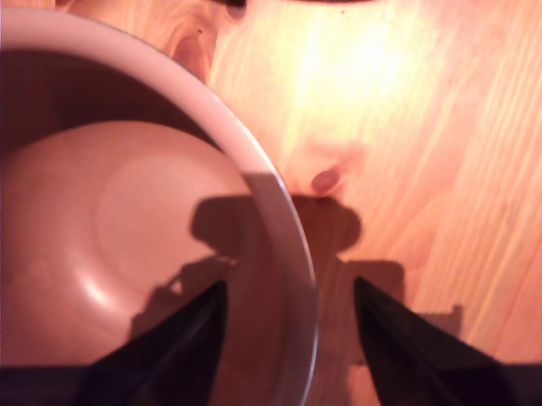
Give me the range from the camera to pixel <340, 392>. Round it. 24 cm
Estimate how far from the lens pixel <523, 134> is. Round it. 20 cm
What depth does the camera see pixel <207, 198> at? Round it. 21 cm
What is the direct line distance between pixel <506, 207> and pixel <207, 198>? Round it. 16 cm
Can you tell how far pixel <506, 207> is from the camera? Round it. 21 cm
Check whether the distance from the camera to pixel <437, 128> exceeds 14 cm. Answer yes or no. Yes
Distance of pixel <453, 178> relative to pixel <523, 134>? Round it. 4 cm
